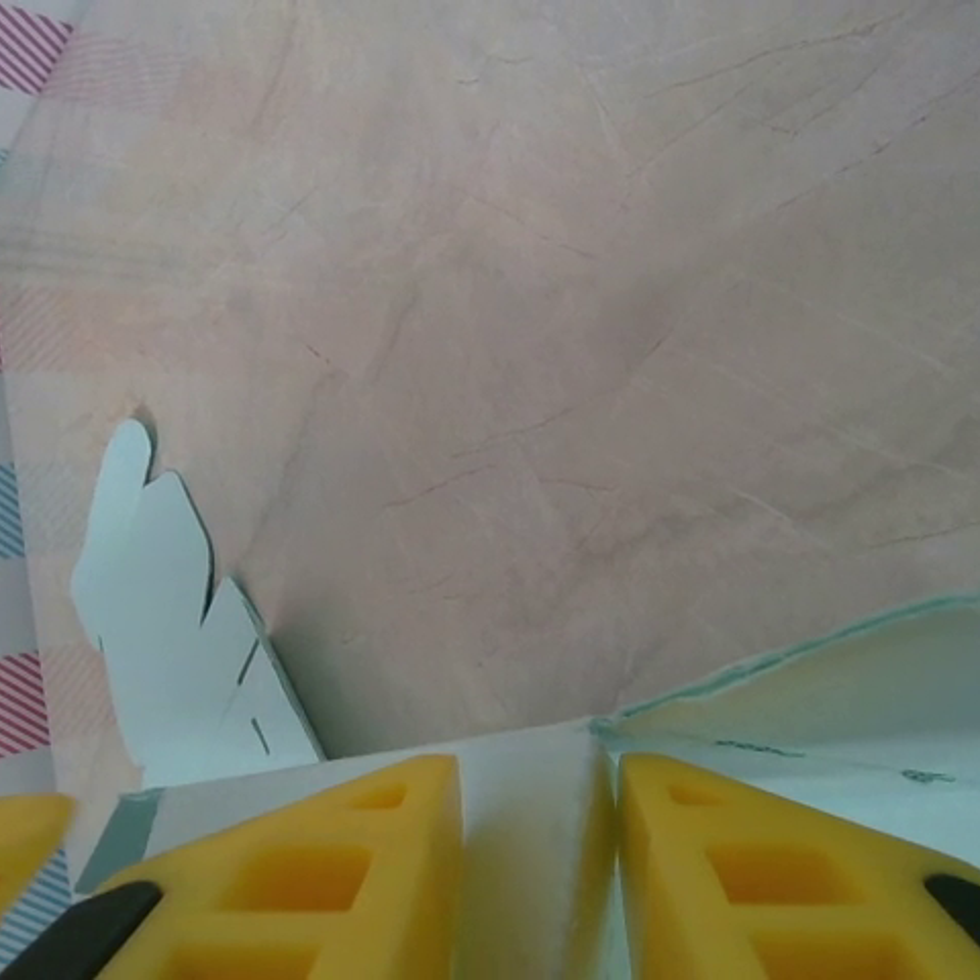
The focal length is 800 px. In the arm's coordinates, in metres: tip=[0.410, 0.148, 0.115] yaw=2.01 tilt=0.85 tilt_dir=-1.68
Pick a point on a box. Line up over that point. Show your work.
Box: pixel (901, 695)
Where the gripper would land: (536, 795)
Error right in the image ≈ 0.006 m
Error up in the image ≈ -0.009 m (measured in the arm's xy plane; from this camera angle, the point appears above the landing spot)
Image right, in the arm's axes = (cos(yaw), sin(yaw)) = (cos(2.01), sin(2.01)) = (-0.425, 0.905)
Image up, in the arm's axes = (-sin(yaw), cos(yaw)) = (-0.905, -0.425)
Move = error right * image right + error up * image up = 0.006 * (-0.425, 0.905) + (-0.009) * (-0.905, -0.425) = (0.006, 0.009) m
New position = tip + move = (0.410, 0.148) + (0.006, 0.009) = (0.416, 0.157) m
Length of the move = sqrt(0.006^2 + 0.009^2) = 0.011 m
Lined up before the move (within 0.02 m)? 0.011 < 0.02, so yes
